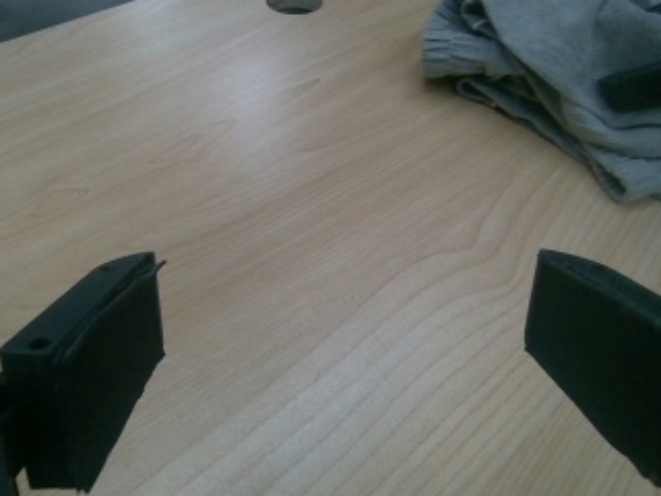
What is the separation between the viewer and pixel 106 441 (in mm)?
71

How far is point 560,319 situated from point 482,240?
15.5 cm

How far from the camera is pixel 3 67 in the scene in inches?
11.90

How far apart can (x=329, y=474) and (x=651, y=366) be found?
0.13 metres

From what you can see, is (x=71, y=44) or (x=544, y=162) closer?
(x=544, y=162)

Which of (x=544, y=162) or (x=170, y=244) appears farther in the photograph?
(x=544, y=162)

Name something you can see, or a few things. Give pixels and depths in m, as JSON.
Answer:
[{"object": "grey cloth", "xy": [583, 83], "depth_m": 0.269}]

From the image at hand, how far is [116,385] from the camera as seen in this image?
7.4 cm

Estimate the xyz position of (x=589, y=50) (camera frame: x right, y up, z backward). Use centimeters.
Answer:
(14.9, 11.4, -26.9)

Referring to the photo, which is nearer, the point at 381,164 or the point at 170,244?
the point at 170,244

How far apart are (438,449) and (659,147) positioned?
0.21 meters

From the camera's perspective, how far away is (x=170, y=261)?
21.7 cm

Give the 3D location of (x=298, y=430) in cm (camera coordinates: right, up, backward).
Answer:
(-1.3, -7.2, -17.5)

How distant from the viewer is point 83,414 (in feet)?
0.21

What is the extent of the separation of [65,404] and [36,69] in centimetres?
33.4

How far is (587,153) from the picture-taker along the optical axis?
0.28 metres

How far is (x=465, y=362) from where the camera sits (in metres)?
0.20

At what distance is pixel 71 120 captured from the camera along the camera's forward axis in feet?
0.90
